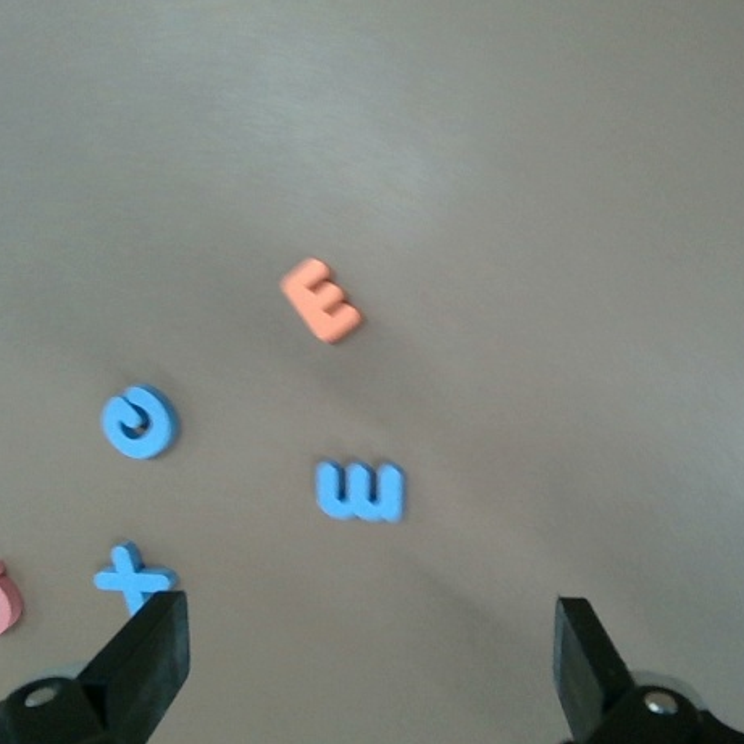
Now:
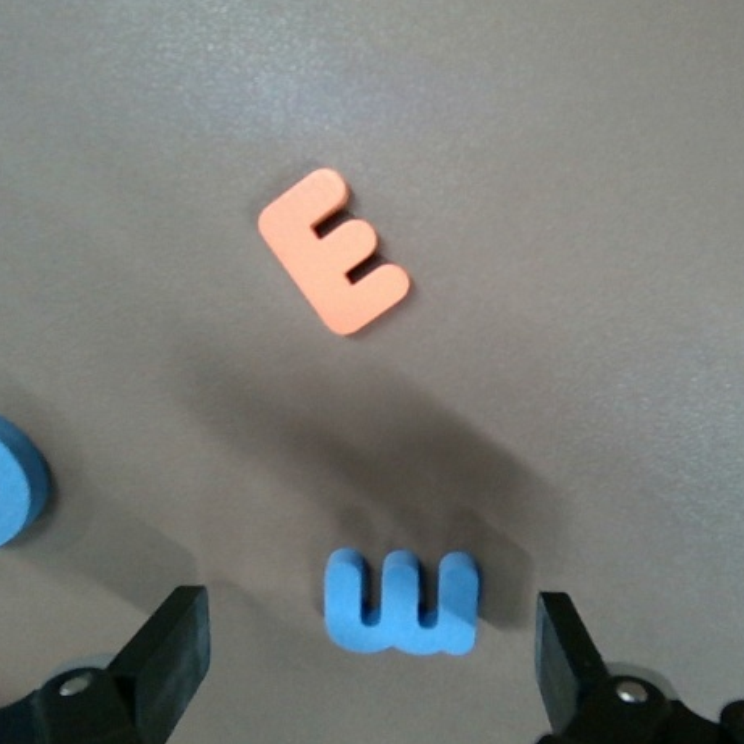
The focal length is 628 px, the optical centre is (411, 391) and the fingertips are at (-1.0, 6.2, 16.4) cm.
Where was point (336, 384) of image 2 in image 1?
[319, 367]
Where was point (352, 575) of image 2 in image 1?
[333, 474]
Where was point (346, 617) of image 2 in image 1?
[329, 497]
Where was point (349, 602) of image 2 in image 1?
[331, 489]
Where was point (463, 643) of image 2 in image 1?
[395, 515]
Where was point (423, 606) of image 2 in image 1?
[372, 492]
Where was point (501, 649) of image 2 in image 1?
[417, 520]
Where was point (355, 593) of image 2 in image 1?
[335, 484]
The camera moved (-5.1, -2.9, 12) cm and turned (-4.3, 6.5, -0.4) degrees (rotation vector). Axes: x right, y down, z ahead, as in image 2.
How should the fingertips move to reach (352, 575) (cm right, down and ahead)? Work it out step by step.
Same point in image 1: (333, 474)
Lens distortion: small
Without the rotation = (333, 474) rotated by (4.3, -6.5, 0.4) degrees = (260, 427)
Parallax in y = 427 − 575 = -148 px
Pixels from centre = 427 − 391 = 36 px
Depth = (focal length × move down − pixels from centre × move ahead) / parallax = (628 × (-2.9) − 36 × 12) / (-148) = (-1821.2 − 432) / (-148) = -2253.2 / (-148) = 15.2 cm
Right of the camera = (x − centre x) × depth / focal length = (352 − 411) × 15.2 / 628 = -1.4 cm
Down from the camera = (y − centre y) × depth / focal length = (575 − 391) × 15.2 / 628 = 4.5 cm
From the fingertips = (right, down, depth) − fingertips = (-1.4, 4.5, 15.2) − (-1.0, 6.2, 16.4) = (-0.4, -1.7, -1.2) cm
If I closed now, would that point be between the fingertips? no
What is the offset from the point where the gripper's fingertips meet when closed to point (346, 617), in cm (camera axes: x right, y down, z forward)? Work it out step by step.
Same point in image 1: (329, 497)
Lens distortion: small
Without the rotation = (329, 497) rotated by (4.3, -6.5, 0.4) degrees = (256, 450)
Parallax in y = 450 − 617 = -167 px
Pixels from centre = 450 − 391 = 59 px
Depth = (focal length × move down − pixels from centre × move ahead) / parallax = (628 × (-2.9) − 59 × 12) / (-167) = (-1821.2 − 708) / (-167) = -2529.2 / (-167) = 15.1 cm
Right of the camera = (x − centre x) × depth / focal length = (346 − 411) × 15.1 / 628 = -1.6 cm
Down from the camera = (y − centre y) × depth / focal length = (617 − 391) × 15.1 / 628 = 5.4 cm
From the fingertips = (right, down, depth) − fingertips = (-1.6, 5.4, 15.1) − (-1.0, 6.2, 16.4) = (-0.6, -0.8, -1.3) cm
If I closed now, would that point be between the fingertips? yes
